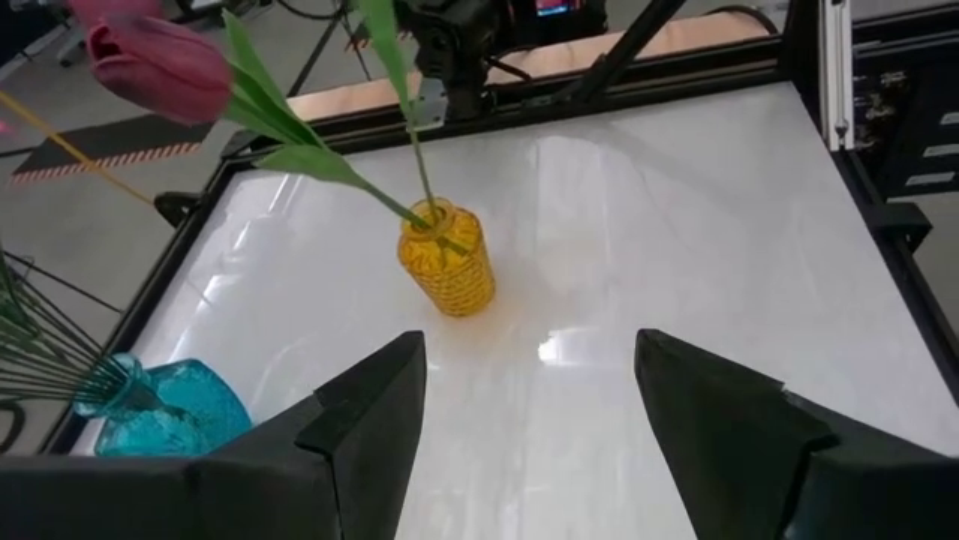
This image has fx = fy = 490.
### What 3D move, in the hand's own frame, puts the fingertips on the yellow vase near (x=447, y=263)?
left: 40 millimeters, down: 67 millimeters, forward: 268 millimeters

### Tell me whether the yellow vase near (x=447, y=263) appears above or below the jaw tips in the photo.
above

